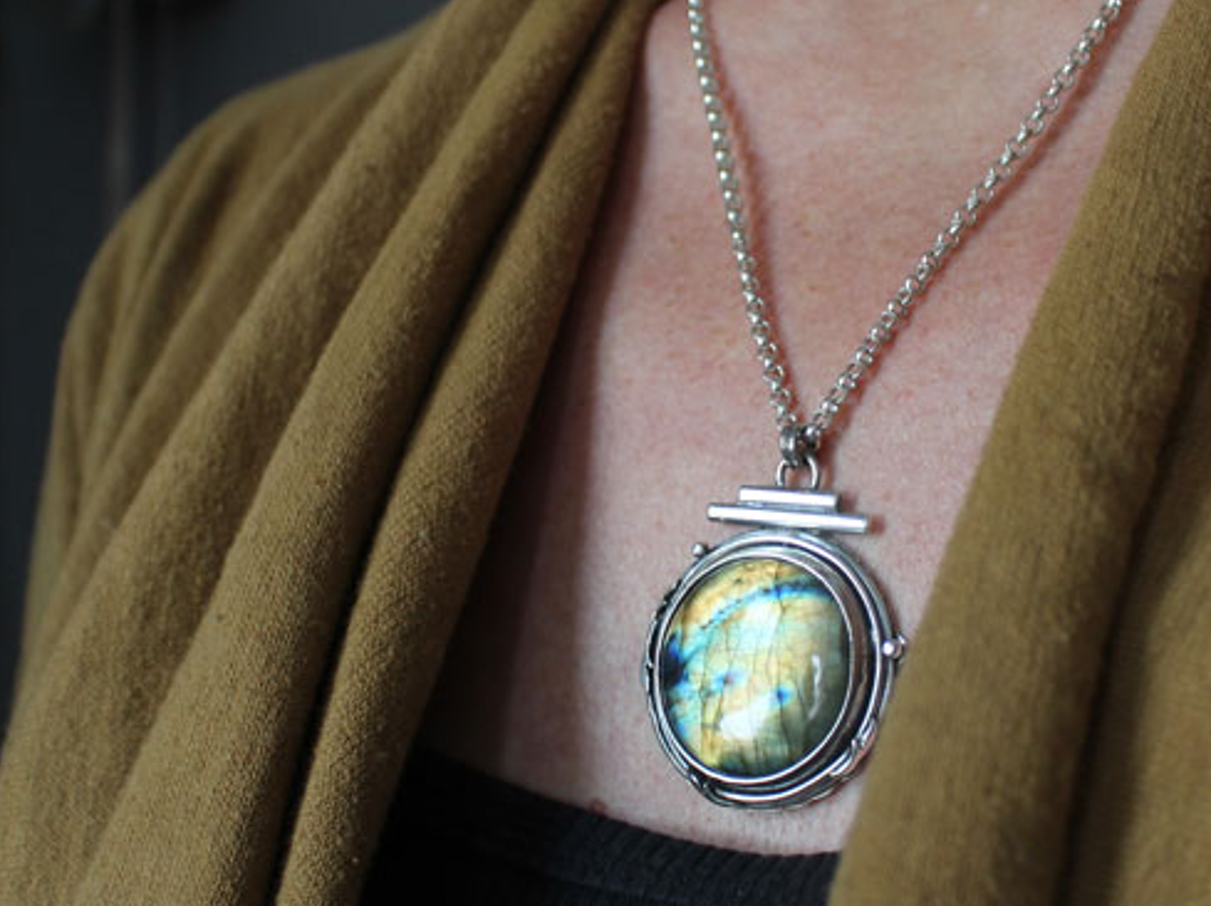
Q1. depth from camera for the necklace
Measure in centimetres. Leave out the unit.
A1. 31.8

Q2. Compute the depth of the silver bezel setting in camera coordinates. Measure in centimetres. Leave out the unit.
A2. 31.3

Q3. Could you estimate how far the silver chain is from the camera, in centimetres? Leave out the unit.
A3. 34.6

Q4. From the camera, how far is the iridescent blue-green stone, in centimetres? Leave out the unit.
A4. 31.7

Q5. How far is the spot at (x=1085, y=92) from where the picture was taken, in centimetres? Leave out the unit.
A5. 35.1

